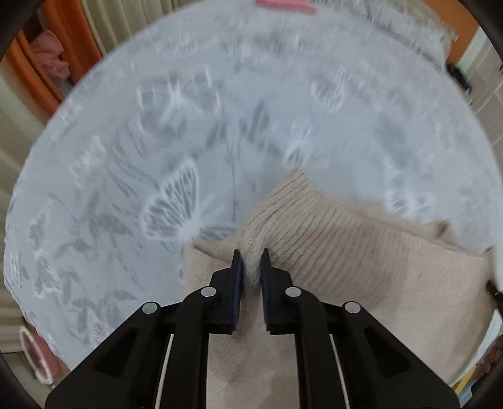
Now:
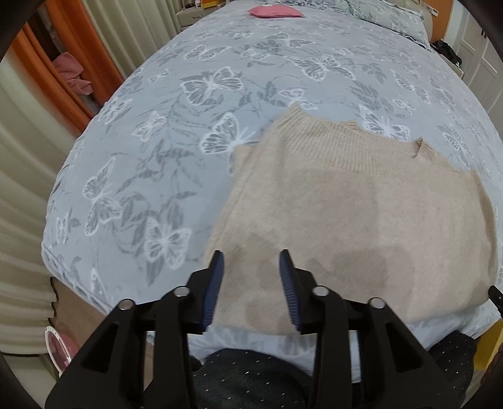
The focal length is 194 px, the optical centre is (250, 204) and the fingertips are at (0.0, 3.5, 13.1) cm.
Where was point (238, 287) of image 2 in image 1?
out of view
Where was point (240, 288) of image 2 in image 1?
out of view
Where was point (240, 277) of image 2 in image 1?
out of view
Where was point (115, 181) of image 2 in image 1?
[52, 239]
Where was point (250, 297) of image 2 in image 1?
out of view
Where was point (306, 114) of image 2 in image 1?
[309, 188]
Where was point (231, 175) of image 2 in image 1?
[181, 281]
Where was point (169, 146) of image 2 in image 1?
[104, 208]
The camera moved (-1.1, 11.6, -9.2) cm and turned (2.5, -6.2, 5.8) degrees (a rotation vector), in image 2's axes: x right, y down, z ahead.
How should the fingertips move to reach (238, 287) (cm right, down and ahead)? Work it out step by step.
Same point in image 1: out of view, so can't triangulate
Depth by eye ≈ 15.9 cm
Right of the camera ≈ -1.1 cm
Down from the camera ≈ 7.3 cm
Offset = (right, down, depth) - fingertips = (-1.1, 7.3, 15.9) - (0.0, 3.5, 13.1) = (-1.1, 3.8, 2.8) cm
Between the fingers? no
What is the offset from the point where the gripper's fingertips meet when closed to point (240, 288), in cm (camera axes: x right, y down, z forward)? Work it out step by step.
Same point in image 1: out of view, so can't triangulate
Depth by eye ≈ 15.8 cm
Right of the camera ≈ -0.9 cm
Down from the camera ≈ 7.4 cm
Offset = (right, down, depth) - fingertips = (-0.9, 7.4, 15.8) - (0.0, 3.5, 13.1) = (-0.9, 3.9, 2.7) cm
Between the fingers? no
